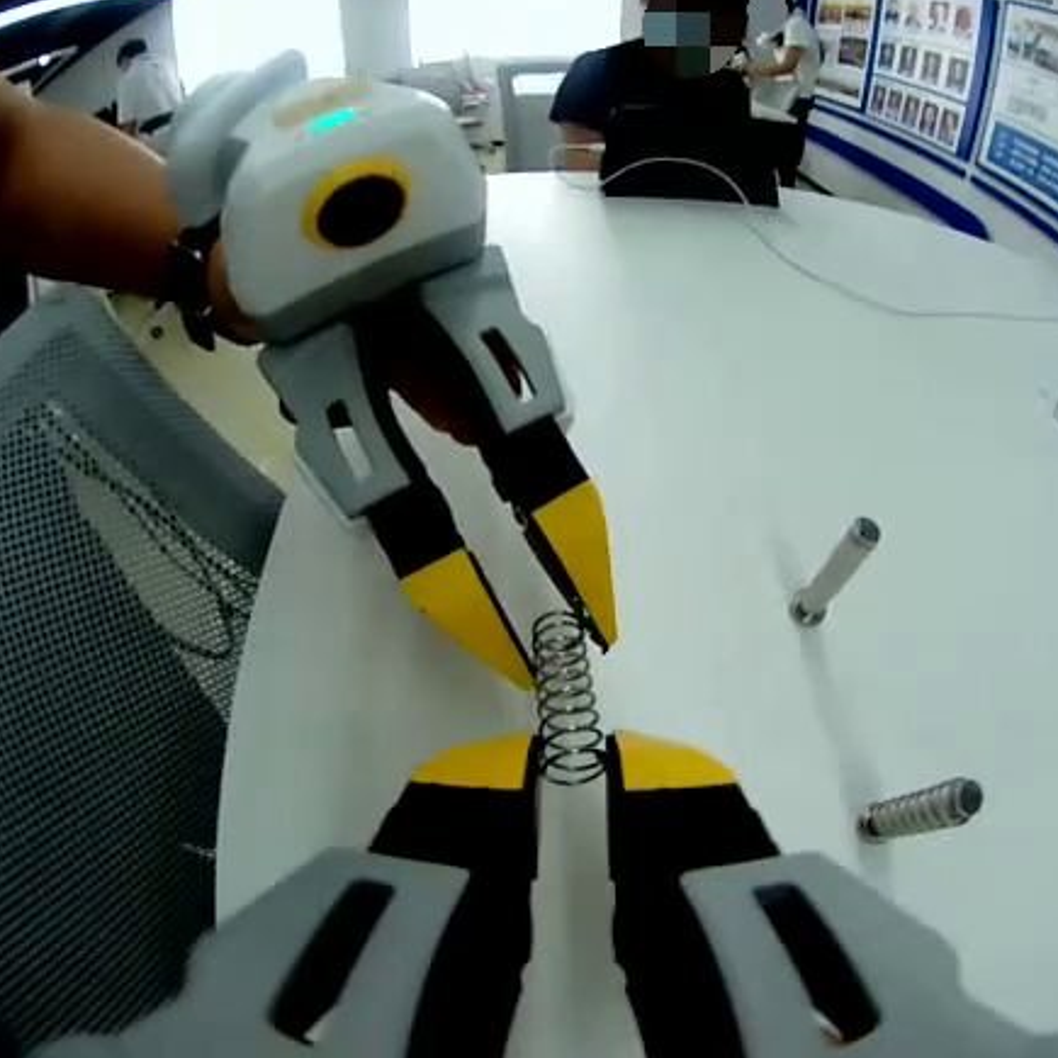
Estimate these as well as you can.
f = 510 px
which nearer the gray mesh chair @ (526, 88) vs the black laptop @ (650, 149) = black laptop
